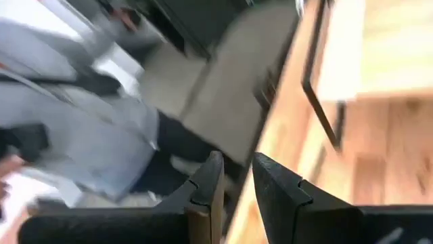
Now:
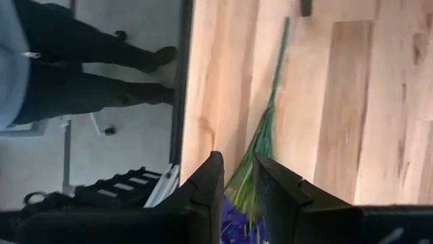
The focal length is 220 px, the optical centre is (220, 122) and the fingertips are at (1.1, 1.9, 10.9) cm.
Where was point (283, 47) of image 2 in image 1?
[319, 165]
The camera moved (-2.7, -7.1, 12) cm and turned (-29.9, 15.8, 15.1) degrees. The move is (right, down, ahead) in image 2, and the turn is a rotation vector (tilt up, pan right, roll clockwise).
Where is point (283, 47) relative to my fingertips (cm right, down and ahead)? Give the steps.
Match in image 1: (319, 165)
Lens distortion: small
Without the rotation = (319, 165) rotated by (29.9, -15.8, -15.1) degrees = (248, 29)
Shift in x = 248 - 283 = -35 px
Pixels from centre = 248 - 220 = 28 px
Depth = (focal length * move right - pixels from centre * move ahead) / shift = (220 * (-2.7) - 28 * 12) / (-35) = (-594 - 336) / (-35) = -930 / (-35) = 26.6 cm
Right of the camera = (x - centre x) * depth / focal length = (283 - 220) * 26.6 / 220 = 7.6 cm
Down from the camera = (y - centre y) * depth / focal length = (47 - 122) * 26.6 / 220 = -9.1 cm
Offset = (right, down, depth) - fingertips = (7.6, -9.1, 26.6) - (1.1, 1.9, 10.9) = (6.5, -11.0, 15.7) cm
Between the fingers? no
